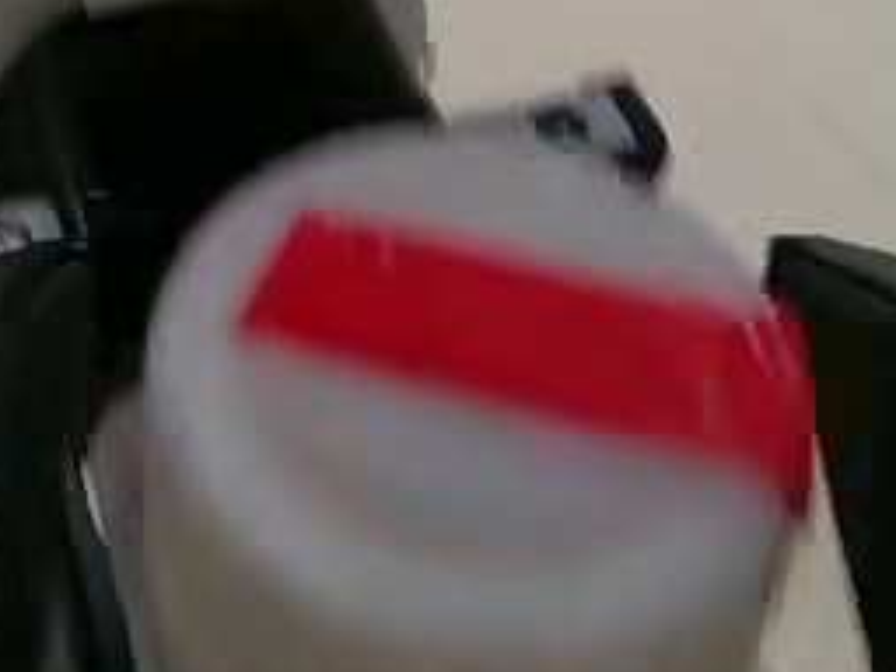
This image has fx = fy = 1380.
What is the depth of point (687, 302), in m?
0.086
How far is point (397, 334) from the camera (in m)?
0.084
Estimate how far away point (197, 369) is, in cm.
8.3
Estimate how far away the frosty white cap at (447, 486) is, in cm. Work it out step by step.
Actual span: about 3.8 cm
Edge pixels: (149, 470), (799, 506)
Span in pixels = sqrt((799 - 149)^2 + (506 - 470)^2) = 651 px
Depth = focal length * actual span / span in pixels = 1380 * 3.8 / 651 = 8.1 cm
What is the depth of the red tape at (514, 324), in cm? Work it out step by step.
Actual span: about 3.4 cm
Edge pixels: (281, 251), (808, 416)
Span in pixels = sqrt((808 - 281)^2 + (416 - 251)^2) = 552 px
Depth = focal length * actual span / span in pixels = 1380 * 3.4 / 552 = 8.5 cm
